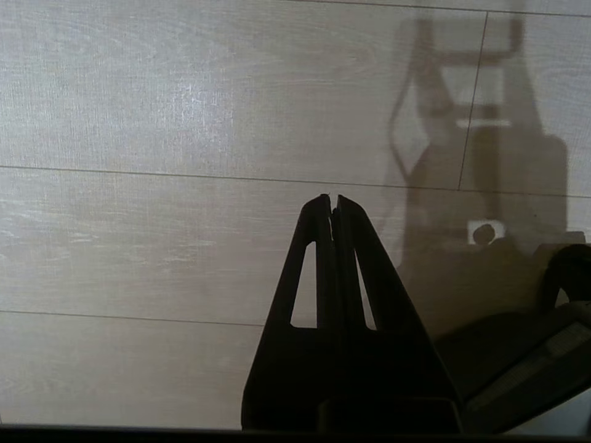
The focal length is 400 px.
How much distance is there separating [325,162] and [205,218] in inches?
6.38

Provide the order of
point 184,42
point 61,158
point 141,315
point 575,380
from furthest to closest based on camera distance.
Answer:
1. point 141,315
2. point 61,158
3. point 184,42
4. point 575,380

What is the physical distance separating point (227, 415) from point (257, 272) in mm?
230

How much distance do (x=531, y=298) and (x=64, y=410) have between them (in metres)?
0.676

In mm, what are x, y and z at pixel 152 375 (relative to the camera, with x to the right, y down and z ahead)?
(-202, 217, 559)

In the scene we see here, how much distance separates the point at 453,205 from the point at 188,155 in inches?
12.77

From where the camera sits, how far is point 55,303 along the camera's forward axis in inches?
20.92

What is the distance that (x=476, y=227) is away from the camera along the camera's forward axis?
49.3 centimetres

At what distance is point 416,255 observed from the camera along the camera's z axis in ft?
1.653

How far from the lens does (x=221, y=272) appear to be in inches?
20.22

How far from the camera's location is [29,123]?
0.466m

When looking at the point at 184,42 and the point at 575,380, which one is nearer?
the point at 575,380

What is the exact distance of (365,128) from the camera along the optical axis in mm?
462

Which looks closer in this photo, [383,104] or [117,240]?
[383,104]

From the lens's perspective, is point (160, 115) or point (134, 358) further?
point (134, 358)

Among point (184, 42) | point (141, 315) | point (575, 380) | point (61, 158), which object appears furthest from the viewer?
point (141, 315)

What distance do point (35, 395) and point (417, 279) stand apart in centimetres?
57.0

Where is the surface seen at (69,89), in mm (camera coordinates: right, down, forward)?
(-258, -151, 455)

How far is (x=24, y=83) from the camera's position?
0.454 meters

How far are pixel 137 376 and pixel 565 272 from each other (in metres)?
0.570

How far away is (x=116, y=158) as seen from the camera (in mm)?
476

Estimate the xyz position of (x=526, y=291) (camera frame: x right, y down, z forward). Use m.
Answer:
(0.300, 0.092, 0.514)

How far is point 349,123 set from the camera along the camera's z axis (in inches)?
18.14
